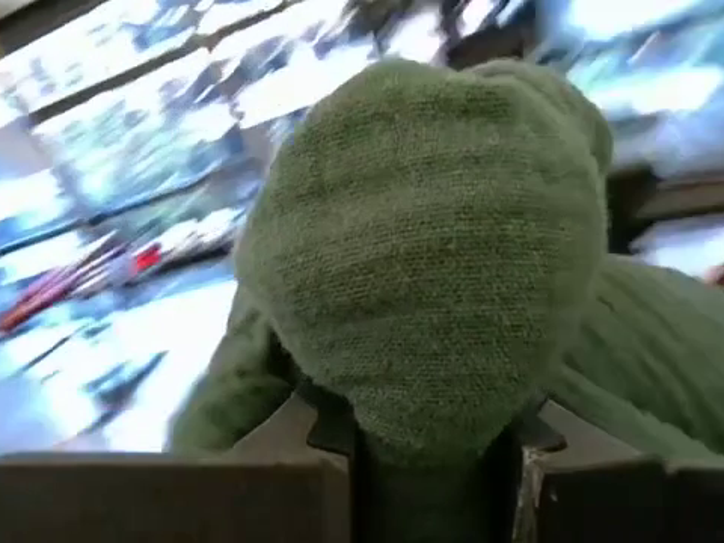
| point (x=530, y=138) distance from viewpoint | 7.3 centimeters |
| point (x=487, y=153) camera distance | 7.2 centimeters |
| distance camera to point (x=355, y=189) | 7.4 centimeters |
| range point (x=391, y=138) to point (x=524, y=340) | 3.6 centimeters |
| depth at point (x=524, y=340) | 7.2 centimeters |
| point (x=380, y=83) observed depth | 7.4 centimeters |
